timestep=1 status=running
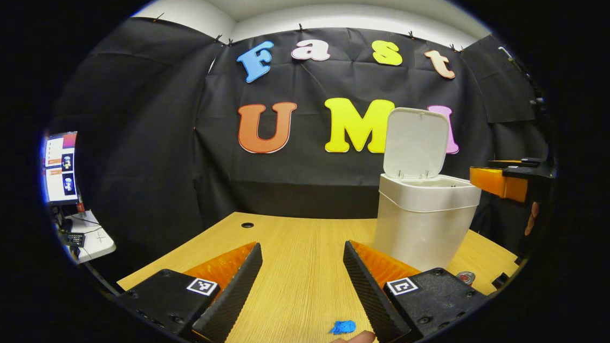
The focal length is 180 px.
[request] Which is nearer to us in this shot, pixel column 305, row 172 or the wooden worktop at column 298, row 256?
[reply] the wooden worktop at column 298, row 256
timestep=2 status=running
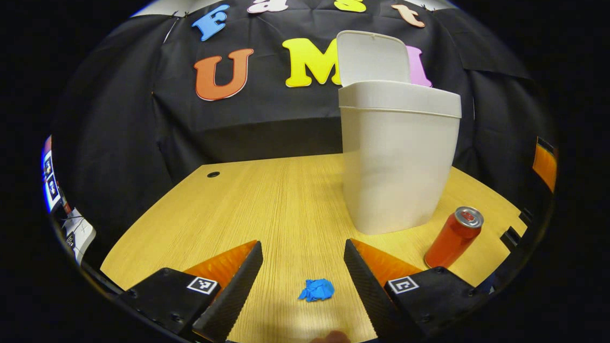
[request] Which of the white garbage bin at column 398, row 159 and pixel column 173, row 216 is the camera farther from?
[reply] pixel column 173, row 216
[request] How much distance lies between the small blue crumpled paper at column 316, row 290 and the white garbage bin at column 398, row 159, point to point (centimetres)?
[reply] 21.9 cm
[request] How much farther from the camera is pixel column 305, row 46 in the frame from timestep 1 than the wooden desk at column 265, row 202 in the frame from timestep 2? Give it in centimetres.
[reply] 31.8 cm
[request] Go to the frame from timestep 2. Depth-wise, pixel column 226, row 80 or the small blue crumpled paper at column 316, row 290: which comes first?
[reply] the small blue crumpled paper at column 316, row 290
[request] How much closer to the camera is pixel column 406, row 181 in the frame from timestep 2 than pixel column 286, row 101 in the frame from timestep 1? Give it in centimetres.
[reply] 51.4 cm
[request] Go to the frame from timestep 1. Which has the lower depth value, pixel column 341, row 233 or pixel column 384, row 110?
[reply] pixel column 341, row 233
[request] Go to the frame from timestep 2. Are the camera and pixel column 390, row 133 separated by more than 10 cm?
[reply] yes
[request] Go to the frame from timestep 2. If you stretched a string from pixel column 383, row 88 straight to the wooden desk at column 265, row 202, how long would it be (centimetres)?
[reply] 34.6 cm
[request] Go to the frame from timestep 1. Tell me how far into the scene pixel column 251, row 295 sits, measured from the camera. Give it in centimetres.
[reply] 24.8 cm
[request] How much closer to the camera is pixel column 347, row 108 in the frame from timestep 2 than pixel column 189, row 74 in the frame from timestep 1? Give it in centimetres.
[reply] 36.5 cm
